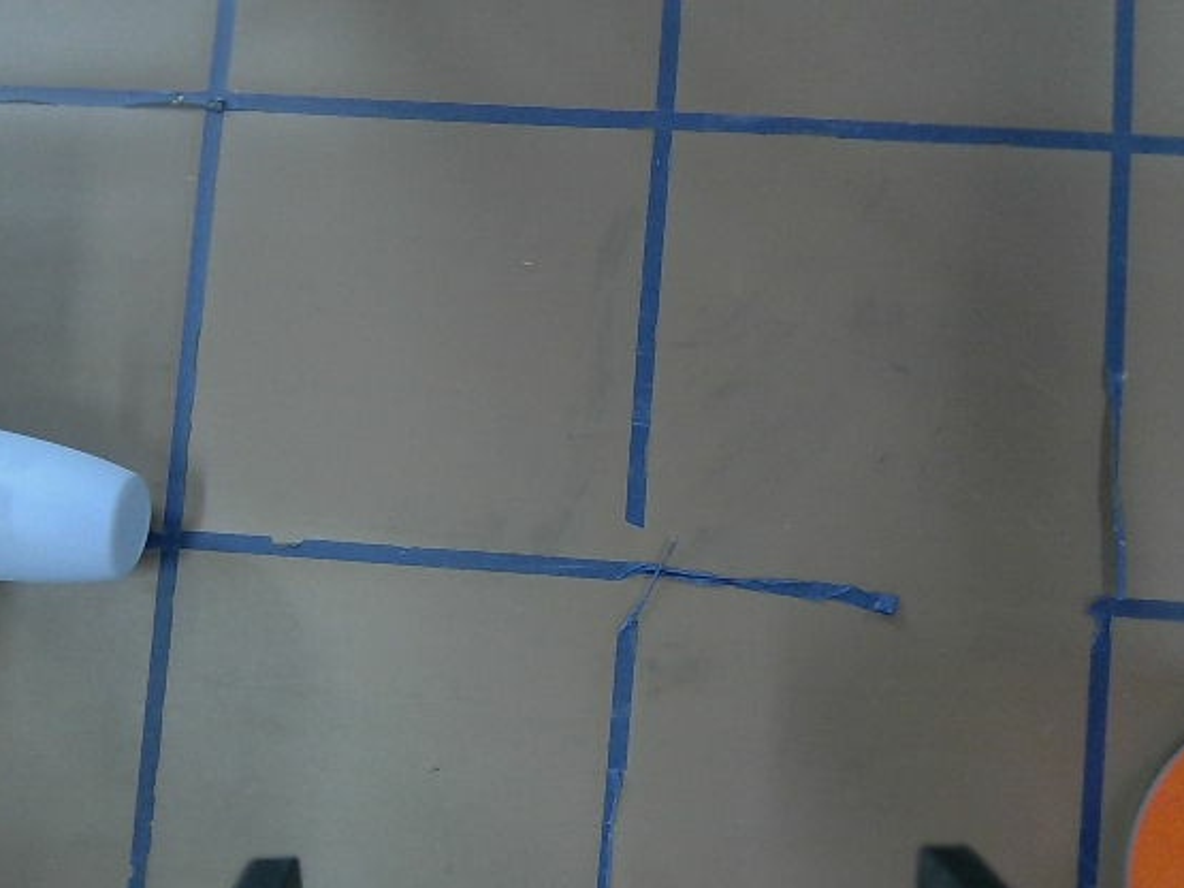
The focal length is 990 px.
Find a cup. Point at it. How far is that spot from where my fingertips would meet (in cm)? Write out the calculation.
Where the fingertips would meet: pixel (602, 872), depth ≈ 16.0 cm
Cup: pixel (35, 511), depth ≈ 46.5 cm
Forward = object depth - fingertip depth = 46.5 - 16.0 = 30.5 cm
Right of the fingertips ≈ -24.3 cm
Down from the fingertips ≈ -6.0 cm
Distance = √(forward² + right² + down²) = √(30.5² + (-24.3)² + (-6.0)²) = 39.5 cm
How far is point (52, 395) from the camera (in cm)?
53.5
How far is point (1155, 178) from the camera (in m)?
0.505
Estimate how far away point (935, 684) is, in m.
0.500
